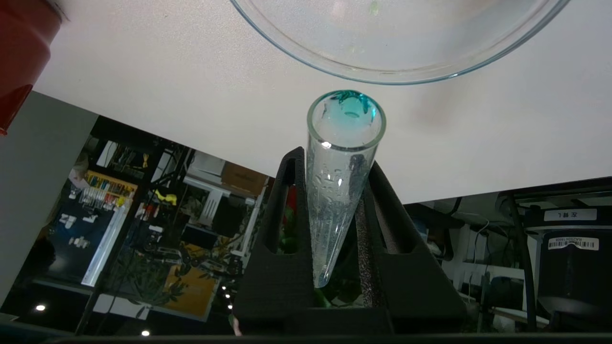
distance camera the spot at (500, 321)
Approximately 2830 millimeters.
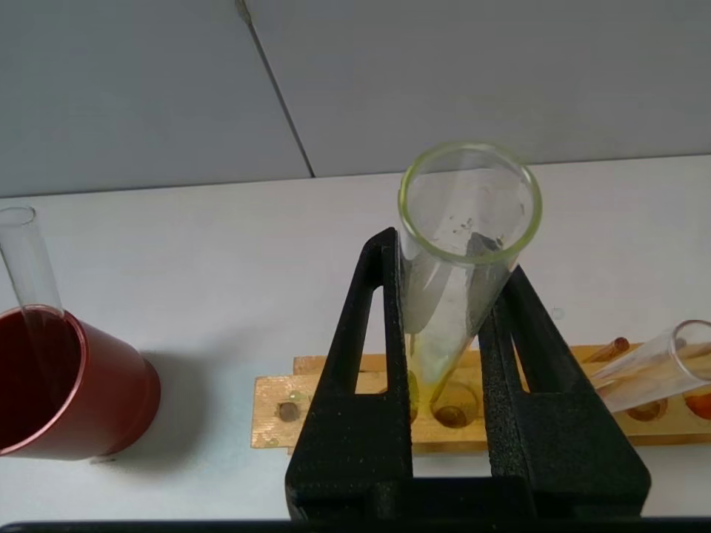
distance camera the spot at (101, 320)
Approximately 391 millimeters.
